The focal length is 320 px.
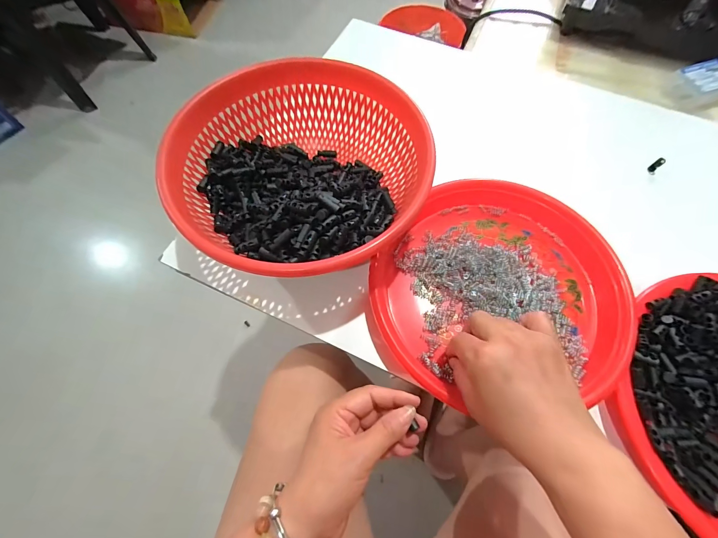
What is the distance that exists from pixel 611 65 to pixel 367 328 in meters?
0.630

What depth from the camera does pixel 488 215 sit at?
0.387 meters

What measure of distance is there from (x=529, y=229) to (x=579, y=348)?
0.140 m

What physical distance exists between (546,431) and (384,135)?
32.8 cm

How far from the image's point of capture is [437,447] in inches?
26.61

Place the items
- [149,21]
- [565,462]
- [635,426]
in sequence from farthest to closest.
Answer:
[149,21], [635,426], [565,462]

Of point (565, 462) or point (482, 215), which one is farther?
point (482, 215)

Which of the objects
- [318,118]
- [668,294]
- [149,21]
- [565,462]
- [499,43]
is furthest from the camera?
[149,21]

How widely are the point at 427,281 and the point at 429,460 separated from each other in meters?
0.546

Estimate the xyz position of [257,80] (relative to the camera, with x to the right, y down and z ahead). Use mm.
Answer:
(-115, -214, 367)

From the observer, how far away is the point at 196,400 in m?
0.777

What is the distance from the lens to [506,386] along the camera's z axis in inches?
8.94

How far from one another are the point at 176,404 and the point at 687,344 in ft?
2.920

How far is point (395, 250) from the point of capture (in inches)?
14.53

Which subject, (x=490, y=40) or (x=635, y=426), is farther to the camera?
(x=490, y=40)

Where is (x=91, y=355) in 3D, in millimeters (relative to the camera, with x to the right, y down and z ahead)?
(-653, 212, 790)

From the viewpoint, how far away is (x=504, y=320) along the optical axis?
0.272m

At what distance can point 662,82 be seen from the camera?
1.718 feet

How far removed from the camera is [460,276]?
13.58 inches

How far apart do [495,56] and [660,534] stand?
64.5cm

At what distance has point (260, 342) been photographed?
2.846ft

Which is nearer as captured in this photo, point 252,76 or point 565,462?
point 565,462

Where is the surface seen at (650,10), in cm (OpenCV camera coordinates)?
(47.6, -42.2, 52.8)
